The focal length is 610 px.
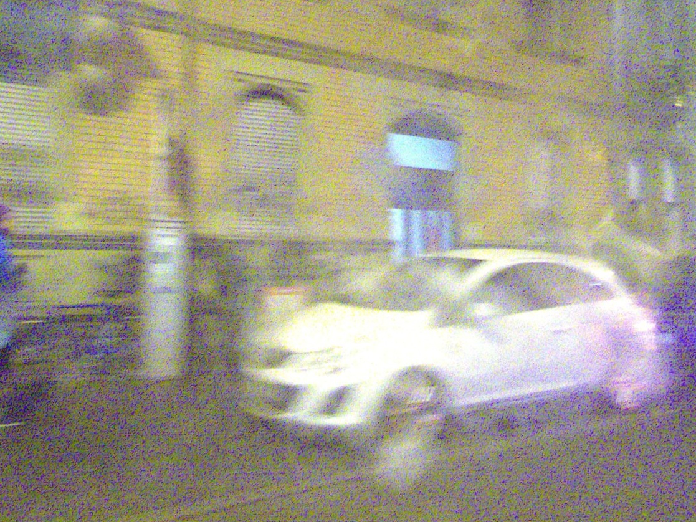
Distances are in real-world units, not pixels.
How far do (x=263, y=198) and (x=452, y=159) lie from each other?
361 cm

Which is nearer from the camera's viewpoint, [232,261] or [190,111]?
[232,261]

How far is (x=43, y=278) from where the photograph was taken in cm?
662

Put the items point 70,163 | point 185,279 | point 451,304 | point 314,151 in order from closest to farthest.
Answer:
point 451,304 < point 70,163 < point 185,279 < point 314,151

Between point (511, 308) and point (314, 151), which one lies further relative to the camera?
point (314, 151)

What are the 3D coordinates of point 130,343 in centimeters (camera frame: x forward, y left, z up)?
(688, 248, -90)

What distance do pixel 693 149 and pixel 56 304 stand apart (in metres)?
13.5

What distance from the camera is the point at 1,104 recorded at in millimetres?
6557

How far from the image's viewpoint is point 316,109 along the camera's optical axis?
8678 millimetres

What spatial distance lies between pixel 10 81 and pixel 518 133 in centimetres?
805

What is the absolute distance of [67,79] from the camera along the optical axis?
22.0 feet

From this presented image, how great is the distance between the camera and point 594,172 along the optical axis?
40.0 ft

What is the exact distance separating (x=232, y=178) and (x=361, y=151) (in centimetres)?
204

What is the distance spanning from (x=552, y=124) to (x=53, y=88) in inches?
340

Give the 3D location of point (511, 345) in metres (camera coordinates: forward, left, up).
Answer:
(5.02, -1.31, -0.65)

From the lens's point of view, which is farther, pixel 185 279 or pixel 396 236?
pixel 396 236

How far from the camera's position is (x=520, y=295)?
5236 mm

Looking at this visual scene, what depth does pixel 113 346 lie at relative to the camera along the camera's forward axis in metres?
6.74

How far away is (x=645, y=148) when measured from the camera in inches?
526

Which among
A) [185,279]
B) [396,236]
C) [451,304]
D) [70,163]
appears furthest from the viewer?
[396,236]

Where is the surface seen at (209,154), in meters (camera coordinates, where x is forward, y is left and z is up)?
(7.80, 1.79, 1.33)

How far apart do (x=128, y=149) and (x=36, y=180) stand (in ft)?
3.49

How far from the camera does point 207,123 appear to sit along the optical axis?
25.5 ft
